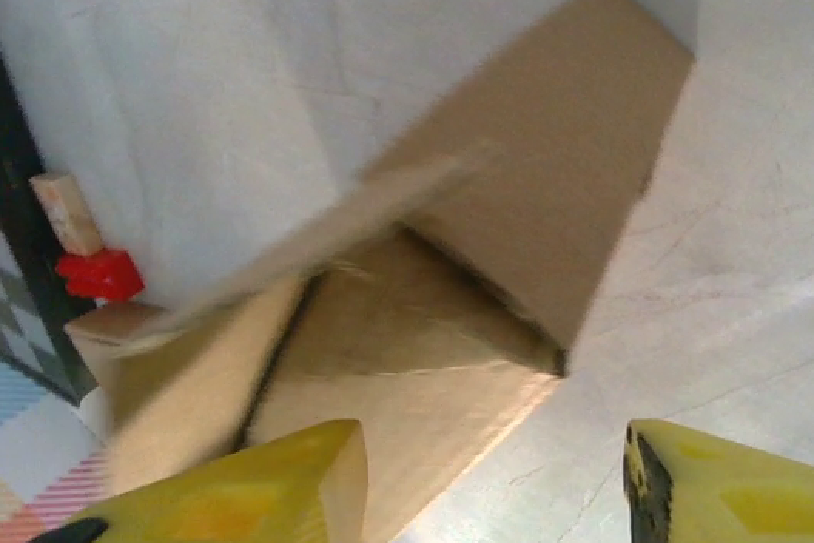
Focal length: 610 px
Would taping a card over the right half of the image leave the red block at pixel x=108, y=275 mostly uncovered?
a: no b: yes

b: yes

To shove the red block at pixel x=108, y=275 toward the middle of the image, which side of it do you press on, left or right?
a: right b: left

b: left

